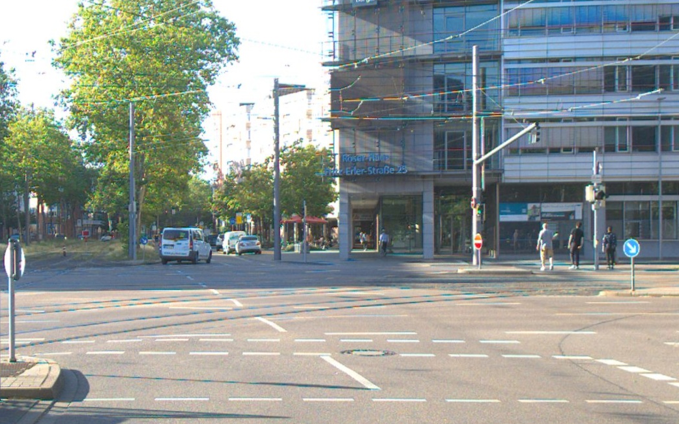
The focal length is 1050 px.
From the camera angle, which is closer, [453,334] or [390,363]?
[390,363]

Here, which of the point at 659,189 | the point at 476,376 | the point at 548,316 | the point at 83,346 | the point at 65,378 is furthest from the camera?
the point at 659,189

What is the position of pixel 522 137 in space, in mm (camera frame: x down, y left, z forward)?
(-4072, -10436, 61824)

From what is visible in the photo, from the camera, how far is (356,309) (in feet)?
73.1

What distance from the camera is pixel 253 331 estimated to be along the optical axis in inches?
670

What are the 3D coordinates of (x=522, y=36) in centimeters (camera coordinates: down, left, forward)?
(-966, -1045, 6209)

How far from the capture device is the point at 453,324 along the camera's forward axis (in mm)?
18667

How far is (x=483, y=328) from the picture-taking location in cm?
1789

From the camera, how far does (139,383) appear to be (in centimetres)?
1090

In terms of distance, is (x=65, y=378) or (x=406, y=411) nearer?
(x=406, y=411)

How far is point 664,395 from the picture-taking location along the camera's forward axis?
10.8 metres

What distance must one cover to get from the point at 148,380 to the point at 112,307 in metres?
12.3

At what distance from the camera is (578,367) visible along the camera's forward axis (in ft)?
43.0

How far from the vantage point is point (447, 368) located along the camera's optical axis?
1272cm

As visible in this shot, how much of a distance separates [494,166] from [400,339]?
48809mm

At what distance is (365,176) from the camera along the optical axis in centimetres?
6488

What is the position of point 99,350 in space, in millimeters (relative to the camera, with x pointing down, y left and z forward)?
(1808, 3295, 14205)

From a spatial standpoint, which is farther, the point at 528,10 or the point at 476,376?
the point at 528,10

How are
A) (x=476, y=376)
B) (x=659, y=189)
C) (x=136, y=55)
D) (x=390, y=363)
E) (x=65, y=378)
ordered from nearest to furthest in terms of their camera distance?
(x=65, y=378) → (x=476, y=376) → (x=390, y=363) → (x=659, y=189) → (x=136, y=55)

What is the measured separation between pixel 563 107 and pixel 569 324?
145 ft

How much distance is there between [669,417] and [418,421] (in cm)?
225

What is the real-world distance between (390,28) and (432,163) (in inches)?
326

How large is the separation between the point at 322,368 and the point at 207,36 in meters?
55.9
